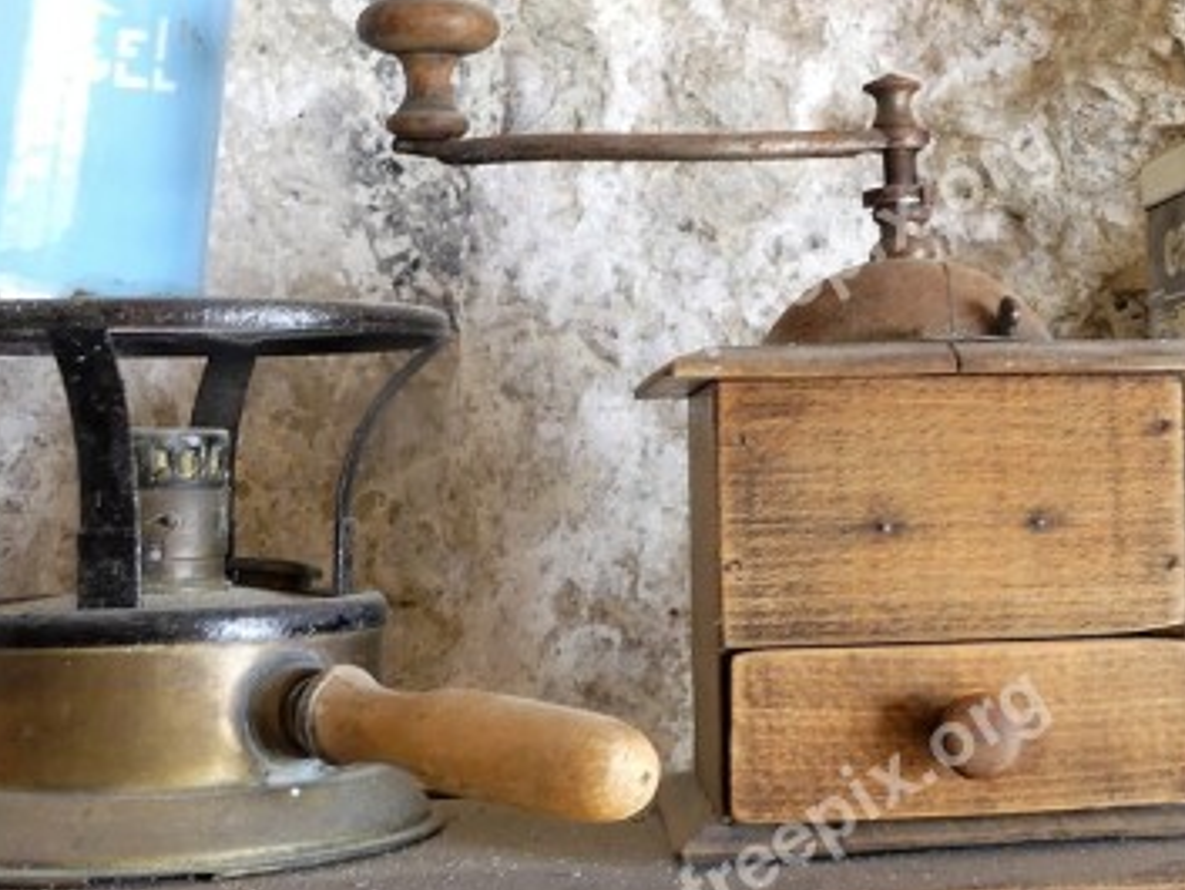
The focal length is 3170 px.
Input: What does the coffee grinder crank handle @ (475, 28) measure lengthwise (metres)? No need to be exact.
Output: 0.16 m
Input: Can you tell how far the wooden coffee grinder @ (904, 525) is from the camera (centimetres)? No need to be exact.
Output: 76 cm
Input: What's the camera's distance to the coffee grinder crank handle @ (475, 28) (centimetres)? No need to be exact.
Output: 85 cm
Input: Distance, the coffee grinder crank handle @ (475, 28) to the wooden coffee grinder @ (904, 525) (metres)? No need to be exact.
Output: 0.19 m
